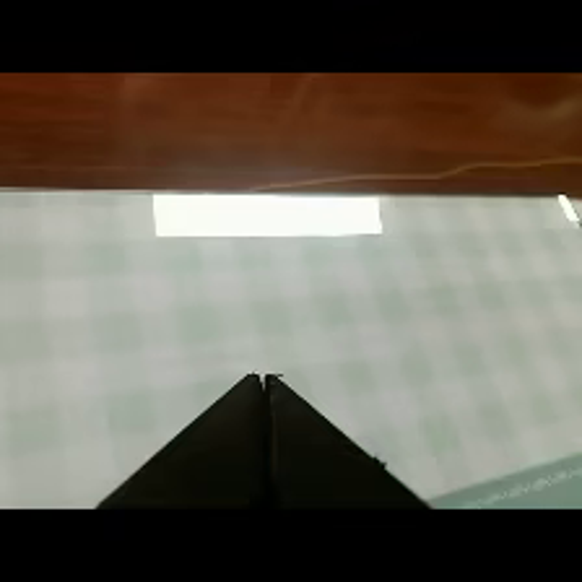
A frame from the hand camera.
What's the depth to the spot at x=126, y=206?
Its depth is about 23.8 in.
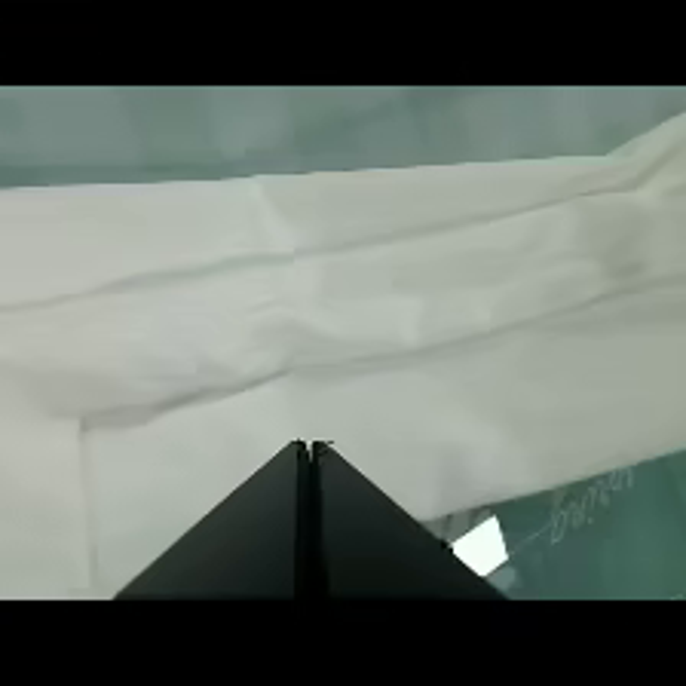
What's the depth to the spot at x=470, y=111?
Its depth is about 16.2 in.
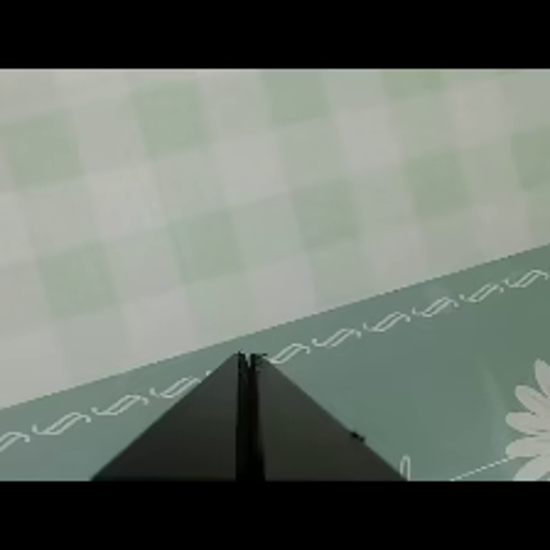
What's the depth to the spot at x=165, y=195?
Its depth is about 13.8 in.
